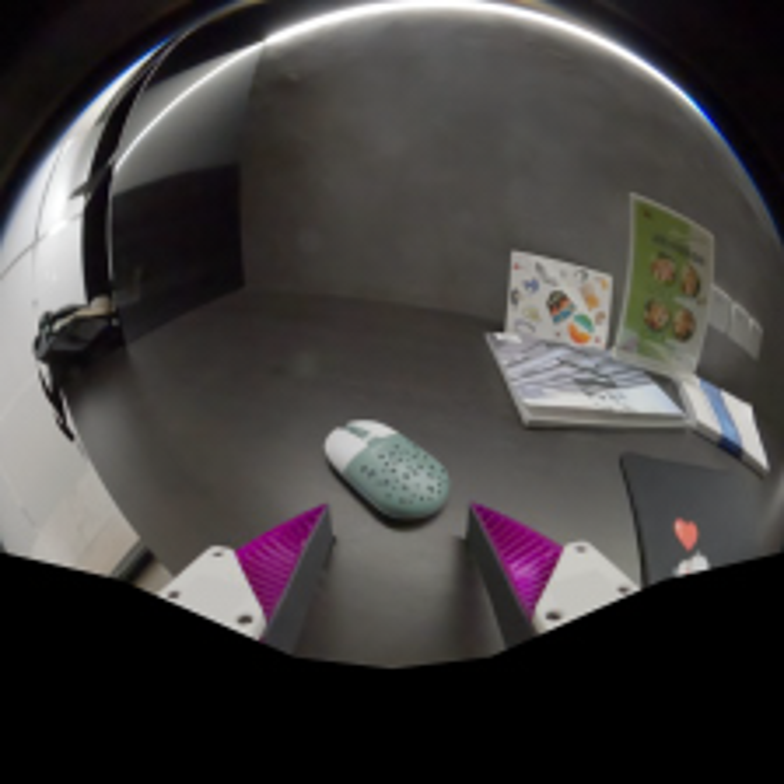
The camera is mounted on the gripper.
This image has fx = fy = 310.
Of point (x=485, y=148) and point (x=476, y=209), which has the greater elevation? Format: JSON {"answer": "point (x=485, y=148)"}
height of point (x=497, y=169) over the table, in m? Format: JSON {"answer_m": 0.305}
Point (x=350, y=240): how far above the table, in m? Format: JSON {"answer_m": 0.132}
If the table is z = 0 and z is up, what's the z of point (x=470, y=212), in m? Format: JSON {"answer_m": 0.208}
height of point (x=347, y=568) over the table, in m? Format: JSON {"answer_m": 0.000}
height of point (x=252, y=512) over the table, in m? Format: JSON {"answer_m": 0.000}
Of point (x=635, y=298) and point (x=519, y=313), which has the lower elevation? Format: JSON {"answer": "point (x=519, y=313)"}
